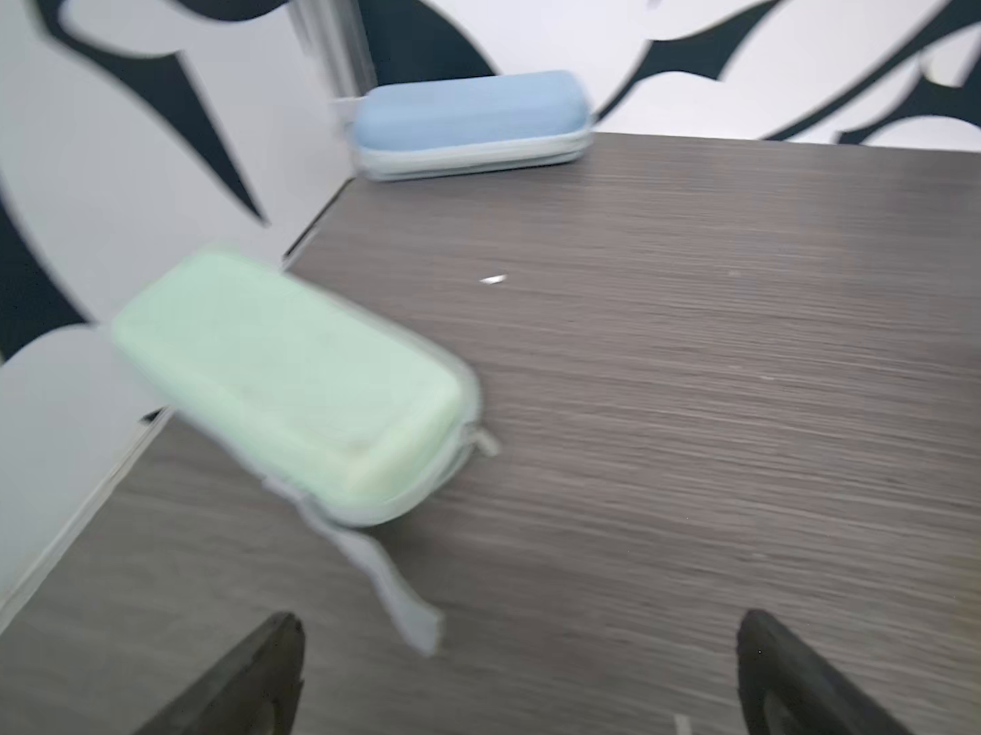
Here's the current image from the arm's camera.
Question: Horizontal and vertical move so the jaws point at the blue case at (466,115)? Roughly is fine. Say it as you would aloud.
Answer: Two centimetres to the left and eleven centimetres up.

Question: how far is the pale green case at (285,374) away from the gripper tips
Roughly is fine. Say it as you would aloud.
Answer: Thirteen centimetres.

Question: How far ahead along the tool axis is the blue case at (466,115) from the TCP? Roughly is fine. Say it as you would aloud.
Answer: Thirty-one centimetres.

